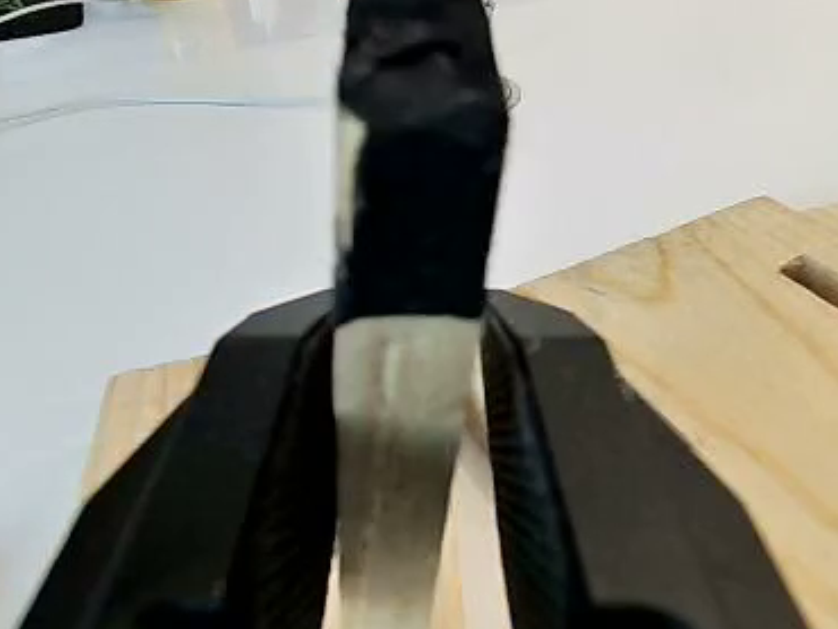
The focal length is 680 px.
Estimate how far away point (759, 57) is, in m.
0.408
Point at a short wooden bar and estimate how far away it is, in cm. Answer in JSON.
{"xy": [402, 444], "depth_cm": 7.6}
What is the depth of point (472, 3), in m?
0.069
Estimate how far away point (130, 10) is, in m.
0.554
